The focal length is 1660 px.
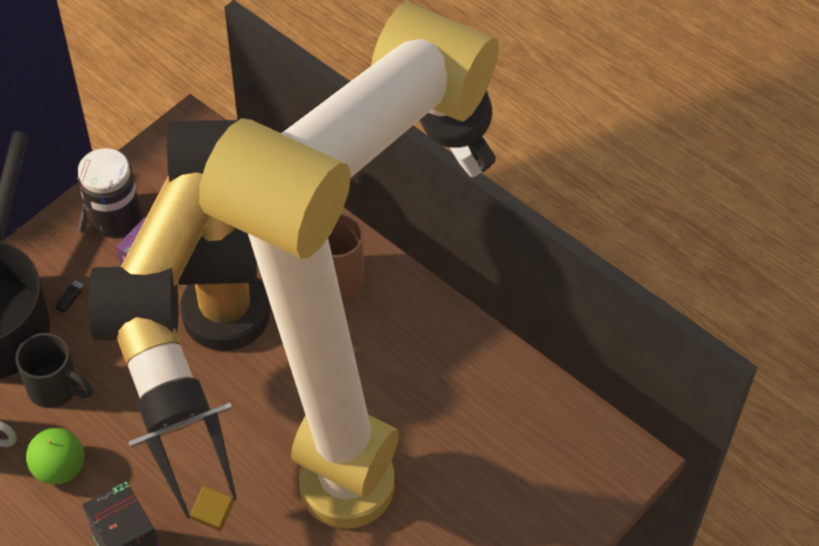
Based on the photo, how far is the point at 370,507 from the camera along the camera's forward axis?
81.93 inches

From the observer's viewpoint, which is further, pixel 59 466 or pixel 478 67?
pixel 59 466

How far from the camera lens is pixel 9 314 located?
7.451ft

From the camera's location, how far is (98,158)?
2281 millimetres

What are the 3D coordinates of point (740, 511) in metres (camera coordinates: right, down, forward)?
(0.627, 0.451, 3.135)

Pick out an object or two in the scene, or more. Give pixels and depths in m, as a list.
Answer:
- mug (49, 371): 2.221 m
- jar (109, 192): 2.264 m

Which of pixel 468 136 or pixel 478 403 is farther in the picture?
pixel 478 403

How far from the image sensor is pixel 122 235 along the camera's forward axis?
234.5 cm

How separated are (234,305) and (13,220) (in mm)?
855

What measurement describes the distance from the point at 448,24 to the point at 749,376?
2.305 ft

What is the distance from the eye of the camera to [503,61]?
3.757 m

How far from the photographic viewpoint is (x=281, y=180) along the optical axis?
141.6cm

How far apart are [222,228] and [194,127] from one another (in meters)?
0.134

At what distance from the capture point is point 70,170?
2956 millimetres

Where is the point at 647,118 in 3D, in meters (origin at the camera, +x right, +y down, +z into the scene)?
(0.526, -0.343, 3.670)

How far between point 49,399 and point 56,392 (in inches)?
0.74

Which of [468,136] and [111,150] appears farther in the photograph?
[111,150]

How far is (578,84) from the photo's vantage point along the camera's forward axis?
12.214 feet
